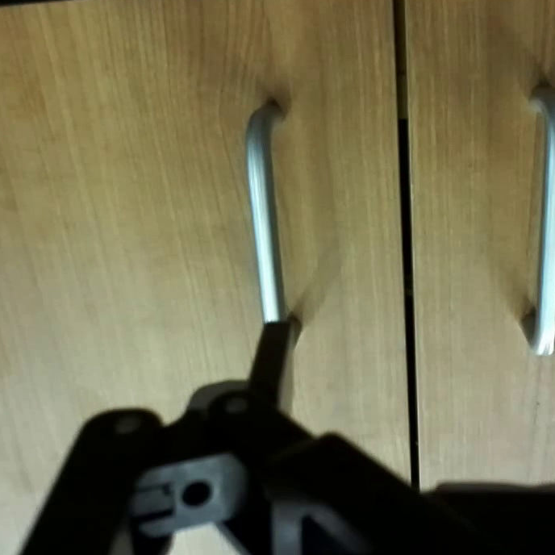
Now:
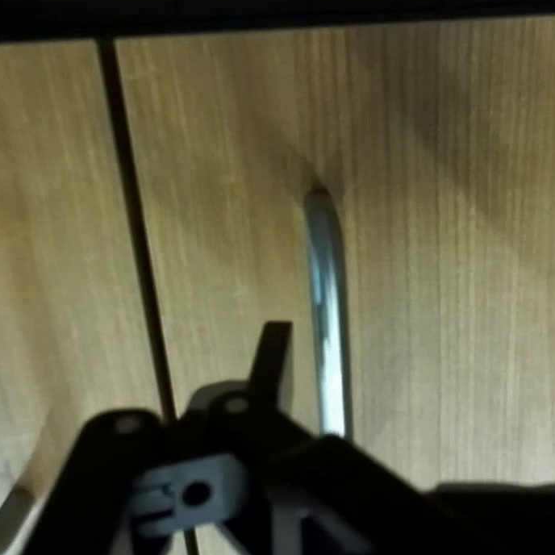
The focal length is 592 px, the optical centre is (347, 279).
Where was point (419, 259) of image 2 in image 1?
out of view
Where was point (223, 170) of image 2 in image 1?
[471, 68]
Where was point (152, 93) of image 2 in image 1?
[425, 9]
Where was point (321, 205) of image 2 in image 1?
[551, 91]
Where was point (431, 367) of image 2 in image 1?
out of view
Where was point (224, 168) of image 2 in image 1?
[472, 67]
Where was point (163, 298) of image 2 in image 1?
[414, 170]
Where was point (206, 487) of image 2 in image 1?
on the gripper
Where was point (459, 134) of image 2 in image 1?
out of view
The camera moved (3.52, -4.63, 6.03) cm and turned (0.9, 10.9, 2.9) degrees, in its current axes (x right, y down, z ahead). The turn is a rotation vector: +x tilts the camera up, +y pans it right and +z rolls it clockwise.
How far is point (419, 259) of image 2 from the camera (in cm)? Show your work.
Same point in image 1: out of view, so can't triangulate
Depth by eye ~ 18.5 cm
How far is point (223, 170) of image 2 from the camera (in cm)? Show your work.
Same point in image 1: (471, 68)
Lens distortion: small
Without the rotation = (471, 68) rotated by (-0.9, -10.9, -2.9) degrees = (346, 79)
Parallax in x = 346 - 223 = 123 px
Pixels from centre = 346 - 347 = -1 px
Depth = (focal length * move right - pixels from centre * move ahead) / parallax = (592 * 3.52 - (-1) * 6.03) / 123 = (2083.84 - (-6.03)) / 123 = 2089.87 / 123 = 17.0 cm
